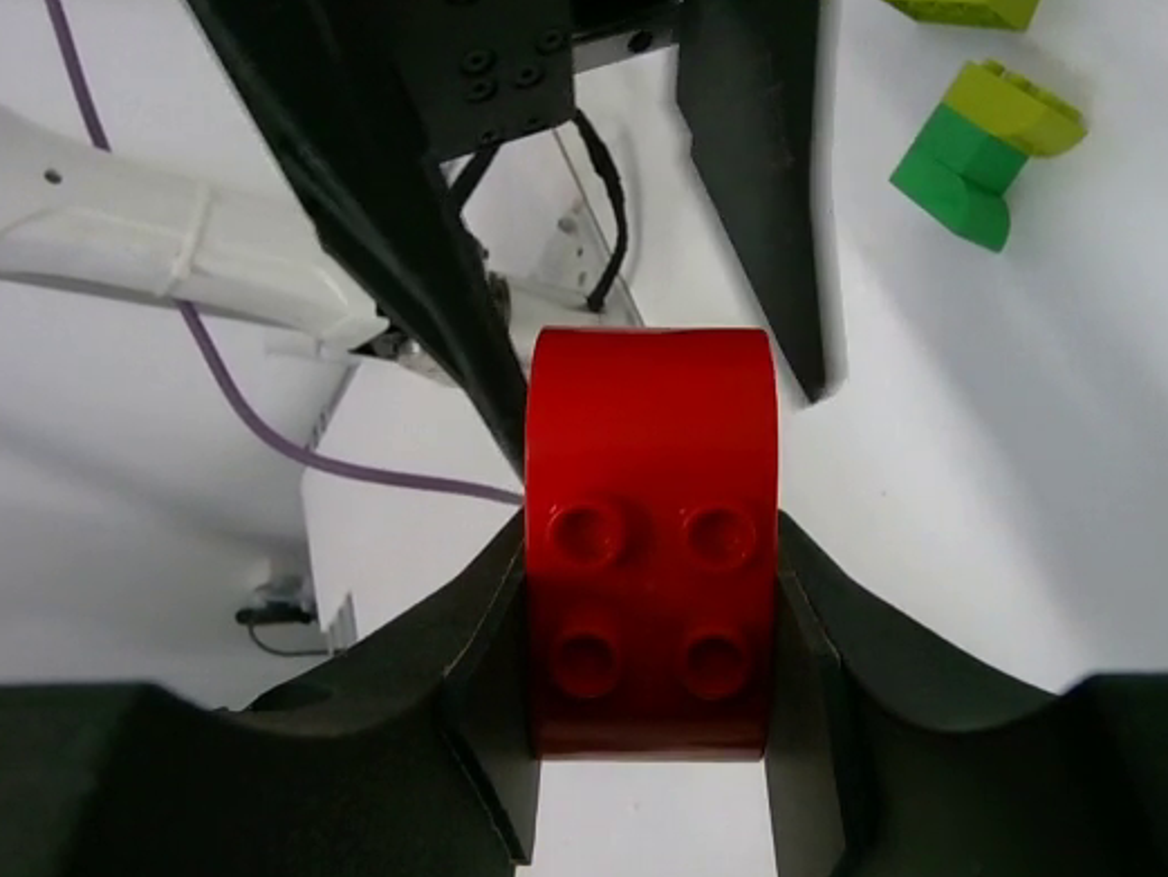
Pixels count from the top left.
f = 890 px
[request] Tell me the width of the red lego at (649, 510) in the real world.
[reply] It's about 30 millimeters across.
